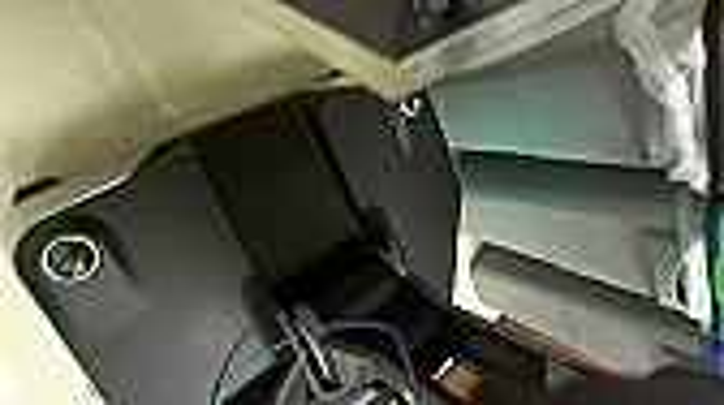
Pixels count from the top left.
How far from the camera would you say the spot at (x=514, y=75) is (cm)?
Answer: 75.5 centimeters
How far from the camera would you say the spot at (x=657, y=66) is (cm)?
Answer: 49.0 centimeters
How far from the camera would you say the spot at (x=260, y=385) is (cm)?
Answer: 50.2 centimeters
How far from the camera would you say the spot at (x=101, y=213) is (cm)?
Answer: 46.3 centimeters
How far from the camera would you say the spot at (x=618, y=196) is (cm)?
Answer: 74.2 centimeters
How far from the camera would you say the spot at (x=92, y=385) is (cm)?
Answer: 46.5 centimeters
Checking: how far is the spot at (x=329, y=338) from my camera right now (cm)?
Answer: 47.0 centimeters
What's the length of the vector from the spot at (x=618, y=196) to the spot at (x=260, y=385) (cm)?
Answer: 70.7 centimeters
